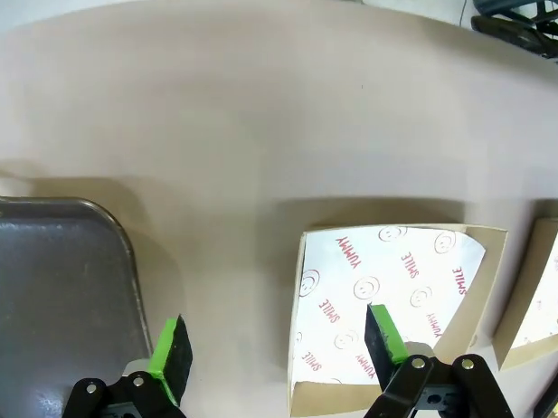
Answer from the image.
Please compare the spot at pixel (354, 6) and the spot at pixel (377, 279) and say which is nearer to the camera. The spot at pixel (354, 6).
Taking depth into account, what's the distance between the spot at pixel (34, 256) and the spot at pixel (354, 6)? 9.6 inches.
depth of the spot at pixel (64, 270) 6.9 inches.
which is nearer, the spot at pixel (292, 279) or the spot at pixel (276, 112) The spot at pixel (276, 112).
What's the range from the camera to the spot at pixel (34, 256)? 6.7 inches.
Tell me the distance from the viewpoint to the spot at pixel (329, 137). 6.7 inches.
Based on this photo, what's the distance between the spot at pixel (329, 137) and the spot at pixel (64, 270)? 7.2 inches.
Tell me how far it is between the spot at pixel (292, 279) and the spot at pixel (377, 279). 2.2 inches.
